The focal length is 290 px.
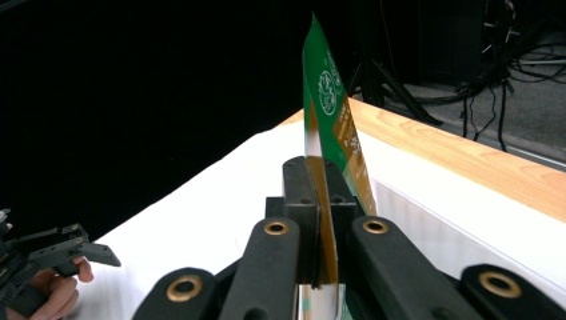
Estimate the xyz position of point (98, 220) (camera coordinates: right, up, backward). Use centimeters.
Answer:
(-76.2, -25.2, -119.2)

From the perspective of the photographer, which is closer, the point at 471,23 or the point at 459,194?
the point at 459,194

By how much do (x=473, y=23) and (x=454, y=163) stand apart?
1.29m

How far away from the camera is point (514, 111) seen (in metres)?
1.29

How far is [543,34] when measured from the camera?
1.62 m

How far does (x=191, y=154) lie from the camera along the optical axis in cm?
127.6

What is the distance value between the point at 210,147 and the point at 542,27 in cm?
185.3

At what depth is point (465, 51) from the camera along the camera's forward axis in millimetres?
1385

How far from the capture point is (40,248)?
0.955 ft

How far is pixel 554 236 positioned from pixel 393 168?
16.1cm

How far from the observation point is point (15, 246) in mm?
287

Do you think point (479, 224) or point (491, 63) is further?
point (491, 63)

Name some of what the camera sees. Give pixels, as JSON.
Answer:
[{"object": "packet", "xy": [333, 112]}]

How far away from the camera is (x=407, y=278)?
2.10 inches

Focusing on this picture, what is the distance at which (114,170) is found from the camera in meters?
1.14

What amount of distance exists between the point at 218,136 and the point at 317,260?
4.159 feet

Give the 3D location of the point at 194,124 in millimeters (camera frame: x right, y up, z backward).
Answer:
(-371, 148, -1222)

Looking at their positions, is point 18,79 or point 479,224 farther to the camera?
point 18,79
